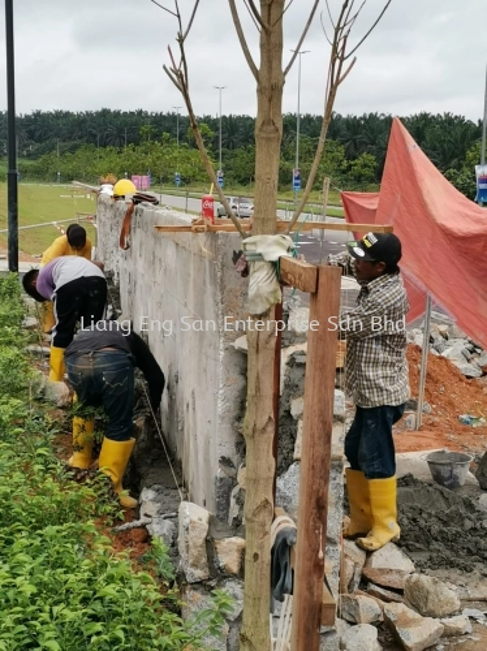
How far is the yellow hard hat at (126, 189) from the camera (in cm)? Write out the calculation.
Opposite edges: (113, 189), (136, 189)
Real span ~ 27.1 cm
Span in the image = 136 - 113 = 23 px
Focal length ~ 820 px
Distance = focal length * real span / span in the image = 820 * 27.1 / 23 = 966.2 cm
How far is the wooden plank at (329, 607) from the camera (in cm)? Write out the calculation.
Opposite edges: (324, 582), (322, 627)
Real span ~ 14.2 cm
Span in the image = sqrt((324 - 322)**2 + (627 - 582)**2) = 45 px
Distance = focal length * real span / span in the image = 820 * 14.2 / 45 = 258.8 cm
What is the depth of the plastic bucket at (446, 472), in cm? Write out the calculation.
Opposite edges: (426, 461), (471, 461)
Real span ~ 33.4 cm
Span in the image = 471 - 426 = 45 px
Distance = focal length * real span / span in the image = 820 * 33.4 / 45 = 608.6 cm
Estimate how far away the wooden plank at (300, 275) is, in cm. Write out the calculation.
Opposite edges: (279, 267), (317, 282)
Real span ~ 11.4 cm
Span in the image = sqrt((317 - 279)**2 + (282 - 267)**2) = 41 px
Distance = focal length * real span / span in the image = 820 * 11.4 / 41 = 228.0 cm
